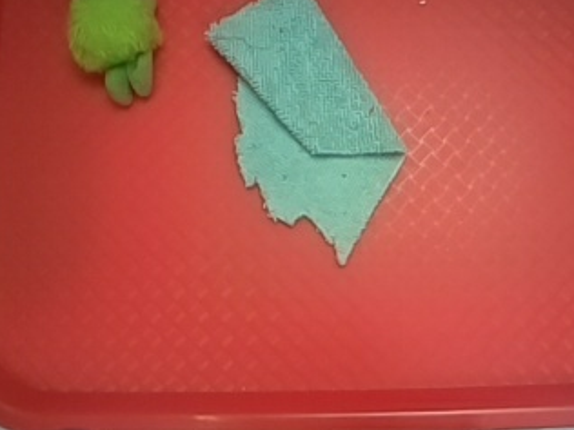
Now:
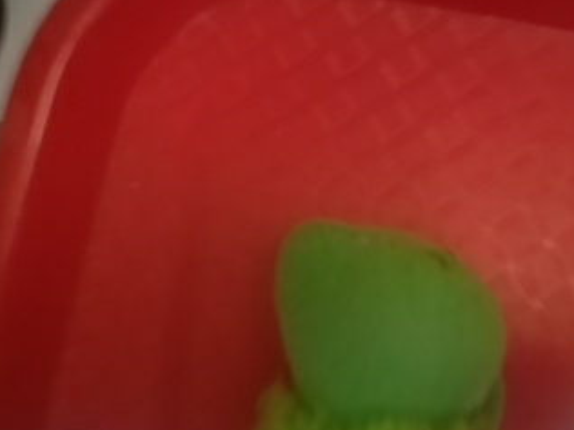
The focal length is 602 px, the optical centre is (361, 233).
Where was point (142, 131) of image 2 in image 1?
out of view
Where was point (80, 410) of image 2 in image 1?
[6, 55]
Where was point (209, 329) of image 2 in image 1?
[52, 11]
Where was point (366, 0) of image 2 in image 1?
out of view
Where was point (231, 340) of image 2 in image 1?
[61, 13]
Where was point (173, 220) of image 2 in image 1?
out of view
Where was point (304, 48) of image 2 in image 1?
out of view
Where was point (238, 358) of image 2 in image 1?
[65, 19]
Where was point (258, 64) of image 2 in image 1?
out of view
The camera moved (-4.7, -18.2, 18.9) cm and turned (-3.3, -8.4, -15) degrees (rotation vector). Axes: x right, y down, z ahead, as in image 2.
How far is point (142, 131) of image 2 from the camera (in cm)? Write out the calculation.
Match in image 1: out of view, so can't triangulate
Depth ≈ 12.6 cm
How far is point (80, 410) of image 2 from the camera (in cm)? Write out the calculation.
Match in image 1: (6, 55)
Lens distortion: too large to triangulate
Depth ≈ 12.1 cm
